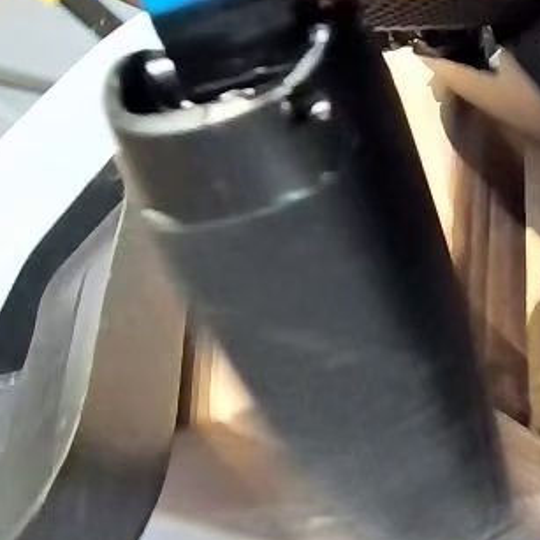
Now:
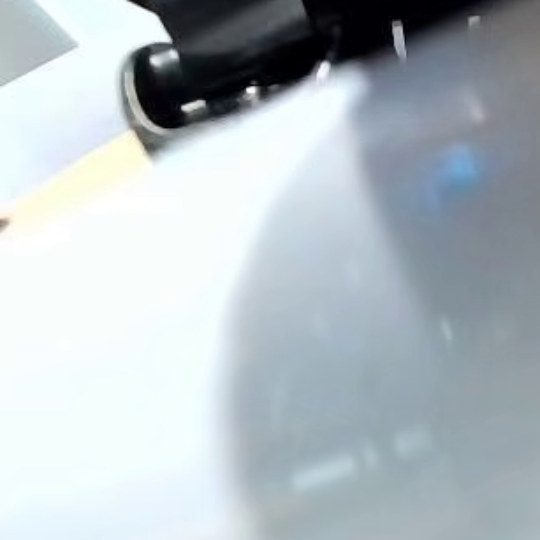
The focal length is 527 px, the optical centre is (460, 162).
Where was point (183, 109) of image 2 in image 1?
on the gripper
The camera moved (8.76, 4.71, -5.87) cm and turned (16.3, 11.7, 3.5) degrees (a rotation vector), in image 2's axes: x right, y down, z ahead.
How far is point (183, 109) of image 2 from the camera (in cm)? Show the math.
Match in image 1: it moves with the camera, so can't triangulate
Depth by eye ≈ 6.4 cm
